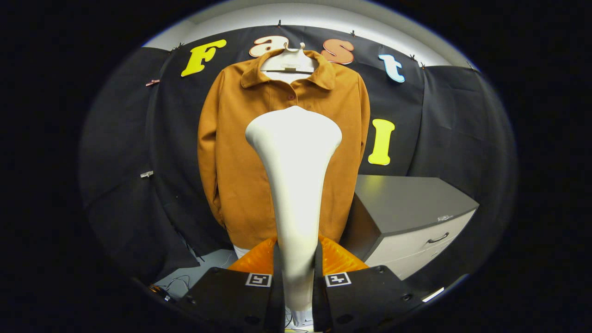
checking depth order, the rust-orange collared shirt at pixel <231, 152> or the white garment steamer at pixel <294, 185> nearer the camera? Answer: the white garment steamer
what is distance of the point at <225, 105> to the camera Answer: about 28.3 centimeters
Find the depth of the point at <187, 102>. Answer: about 54.6 centimeters
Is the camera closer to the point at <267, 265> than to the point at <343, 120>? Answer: yep
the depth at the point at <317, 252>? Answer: about 10.3 centimeters
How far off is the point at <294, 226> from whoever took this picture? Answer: about 10.8 centimeters
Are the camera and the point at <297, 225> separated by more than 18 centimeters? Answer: nope
